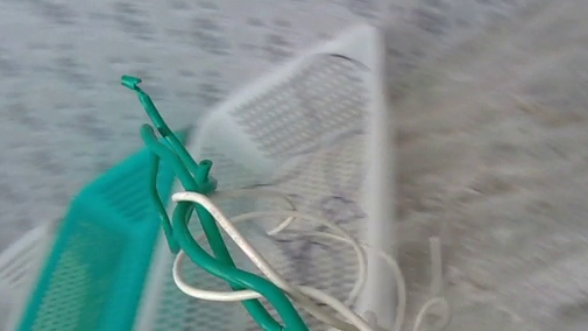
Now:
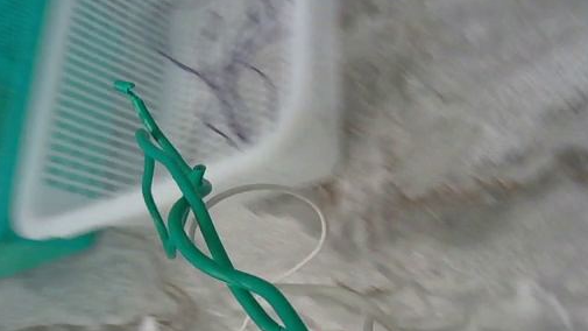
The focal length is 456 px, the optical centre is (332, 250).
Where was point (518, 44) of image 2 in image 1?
[537, 249]
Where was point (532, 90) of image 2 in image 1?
[549, 288]
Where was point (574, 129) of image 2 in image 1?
[584, 324]
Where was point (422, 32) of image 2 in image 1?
[460, 229]
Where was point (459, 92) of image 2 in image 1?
[491, 282]
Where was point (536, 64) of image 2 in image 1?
[551, 267]
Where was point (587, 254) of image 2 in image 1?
out of view
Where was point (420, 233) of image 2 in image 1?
out of view
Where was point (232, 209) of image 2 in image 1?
out of view
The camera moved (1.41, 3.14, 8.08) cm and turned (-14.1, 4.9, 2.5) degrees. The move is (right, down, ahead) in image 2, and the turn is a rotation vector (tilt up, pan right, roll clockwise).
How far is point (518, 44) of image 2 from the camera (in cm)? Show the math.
Same point in image 1: (537, 249)
Lens distortion: small
With the camera's turn undone = (537, 249) rotated by (14.1, -4.9, -2.5) degrees = (495, 128)
Shift in y = 128 - 44 = 84 px
Pixels from centre = 128 - 250 = -122 px
Depth = (focal length × move down - pixels from centre × move ahead) / shift = (456 × 3.14 - (-122) × 8.08) / 84 = (1431.84 - (-985.76)) / 84 = 2417.6 / 84 = 28.8 cm
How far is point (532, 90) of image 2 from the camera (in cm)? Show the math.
Same point in image 1: (549, 288)
Lens distortion: small
With the camera's turn undone = (549, 288) rotated by (14.1, -4.9, -2.5) degrees = (504, 167)
Shift in y = 167 - 90 = 77 px
Pixels from centre = 167 - 250 = -83 px
Depth = (focal length × move down - pixels from centre × move ahead) / shift = (456 × 3.14 - (-83) × 8.08) / 77 = (1431.84 - (-670.64)) / 77 = 2102.48 / 77 = 27.3 cm
